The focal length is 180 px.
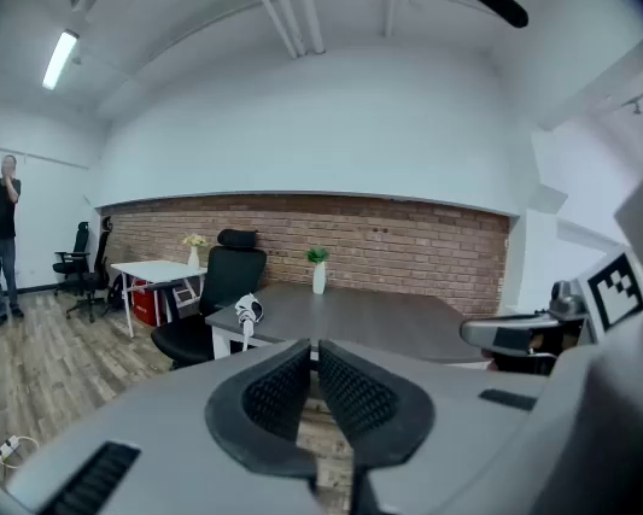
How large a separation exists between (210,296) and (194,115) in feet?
5.92

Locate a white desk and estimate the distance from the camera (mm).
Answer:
[156,271], 1142 mm

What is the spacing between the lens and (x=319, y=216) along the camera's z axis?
1351mm

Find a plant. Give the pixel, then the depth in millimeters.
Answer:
(319, 271), 1138 millimeters

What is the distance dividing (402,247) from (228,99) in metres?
2.02

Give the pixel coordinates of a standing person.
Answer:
(1, 232)

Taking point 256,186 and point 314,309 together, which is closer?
point 314,309

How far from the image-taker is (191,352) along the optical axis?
2.597 feet

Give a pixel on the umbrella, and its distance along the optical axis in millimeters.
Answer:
(245, 311), 627 millimeters

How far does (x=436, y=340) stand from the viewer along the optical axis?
24.08 inches

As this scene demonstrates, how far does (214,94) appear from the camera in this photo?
1.26m

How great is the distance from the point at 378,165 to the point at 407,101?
1.989 ft

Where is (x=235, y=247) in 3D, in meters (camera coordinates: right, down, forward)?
(-0.677, -0.074, 1.352)

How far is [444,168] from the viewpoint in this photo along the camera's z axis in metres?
1.06

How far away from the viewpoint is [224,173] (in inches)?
51.04

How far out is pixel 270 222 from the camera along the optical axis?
1.41 m

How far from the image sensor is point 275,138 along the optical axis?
1.21m

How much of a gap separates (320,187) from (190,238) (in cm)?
119.0

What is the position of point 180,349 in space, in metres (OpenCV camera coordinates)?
(-0.770, 0.519, 0.790)

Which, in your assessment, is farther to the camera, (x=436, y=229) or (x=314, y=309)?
(x=436, y=229)

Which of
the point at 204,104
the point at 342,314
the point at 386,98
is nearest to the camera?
the point at 342,314

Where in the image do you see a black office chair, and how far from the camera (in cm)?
(221, 287), 125.1 cm
